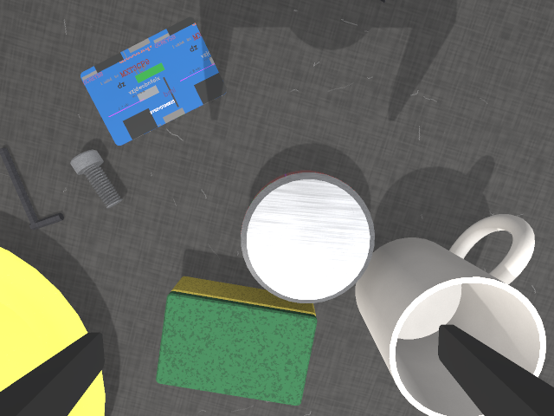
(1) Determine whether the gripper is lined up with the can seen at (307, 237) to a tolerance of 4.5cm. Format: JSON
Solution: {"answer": true}
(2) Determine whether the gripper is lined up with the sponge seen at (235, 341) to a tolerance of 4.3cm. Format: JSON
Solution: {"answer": false}
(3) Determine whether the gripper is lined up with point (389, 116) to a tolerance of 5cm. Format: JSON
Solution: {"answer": false}
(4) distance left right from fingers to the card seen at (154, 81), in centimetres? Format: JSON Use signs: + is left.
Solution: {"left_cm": 7.8}
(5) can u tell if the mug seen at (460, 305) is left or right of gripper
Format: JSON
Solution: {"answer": "right"}
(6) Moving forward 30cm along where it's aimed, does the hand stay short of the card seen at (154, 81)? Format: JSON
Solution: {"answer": false}
